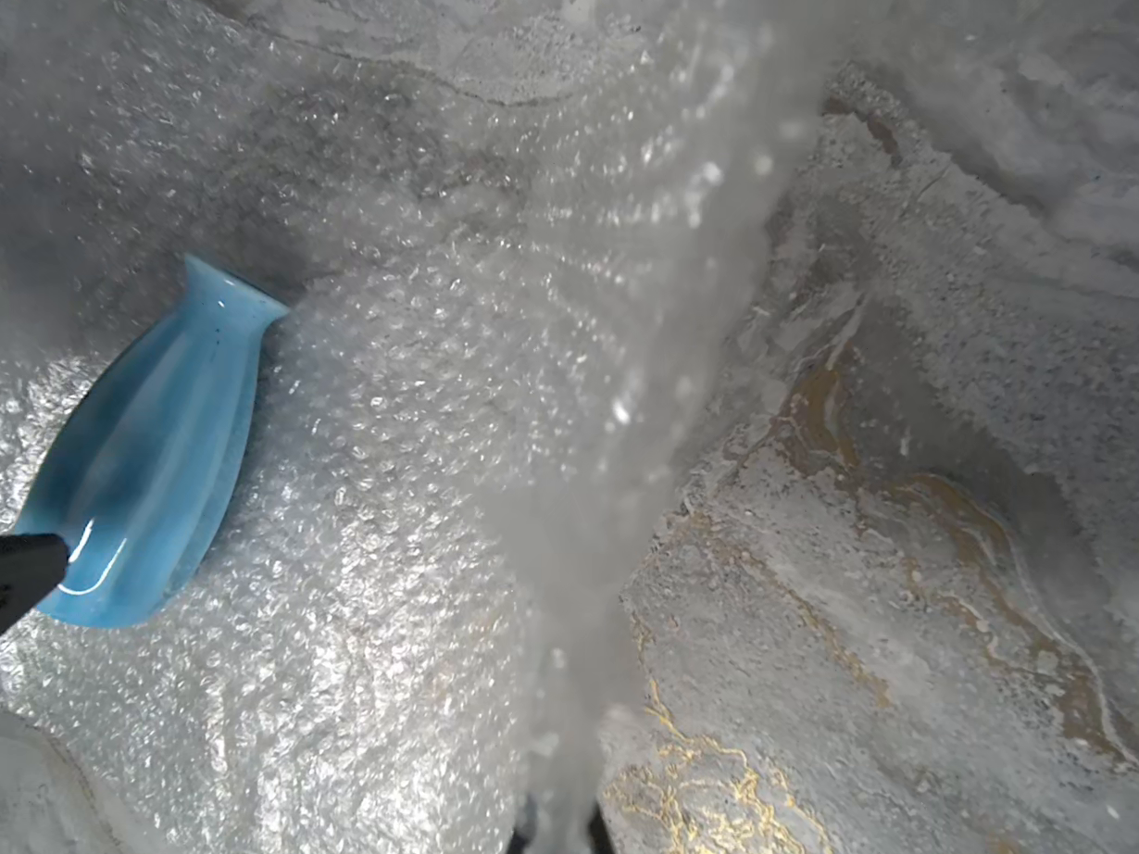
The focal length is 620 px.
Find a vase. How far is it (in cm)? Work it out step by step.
Pixel: (133, 483)
Edge pixels: (67, 621), (238, 280)
Apparent size = sqrt((238 - 67)^2 + (621 - 280)^2) = 381 px
Physical size ≈ 13.5 cm
Distance = focal length * physical size / apparent size = 620 * 13.5 / 381 = 22.0 cm
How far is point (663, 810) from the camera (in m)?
0.20
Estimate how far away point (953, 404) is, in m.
0.18
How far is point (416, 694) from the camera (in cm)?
22.7
